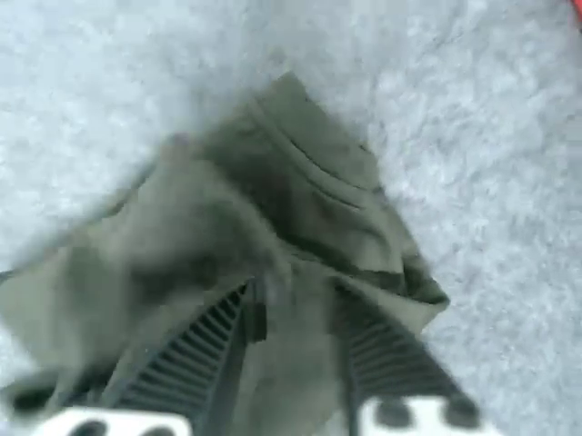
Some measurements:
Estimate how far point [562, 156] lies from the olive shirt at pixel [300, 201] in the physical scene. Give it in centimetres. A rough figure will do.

The distance is about 12 centimetres.

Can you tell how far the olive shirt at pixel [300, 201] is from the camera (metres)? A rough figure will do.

0.17 metres, roughly.

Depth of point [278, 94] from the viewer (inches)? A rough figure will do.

Depth: 7 inches.

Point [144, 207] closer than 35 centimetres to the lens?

yes

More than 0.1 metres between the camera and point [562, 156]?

yes

